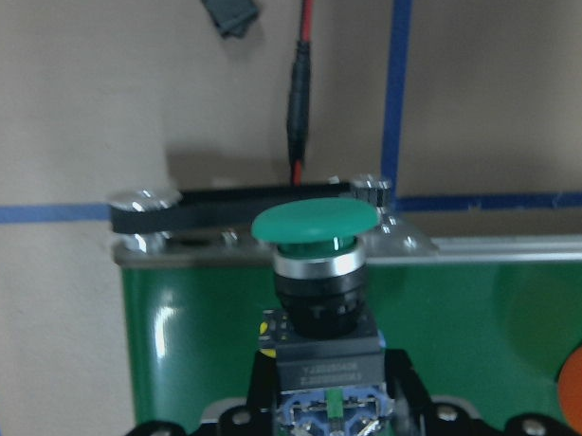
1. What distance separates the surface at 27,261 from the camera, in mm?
240 mm
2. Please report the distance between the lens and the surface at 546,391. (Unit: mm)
214 mm
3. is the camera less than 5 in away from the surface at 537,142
nope
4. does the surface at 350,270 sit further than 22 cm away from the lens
nope
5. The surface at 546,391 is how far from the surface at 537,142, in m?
0.135 m
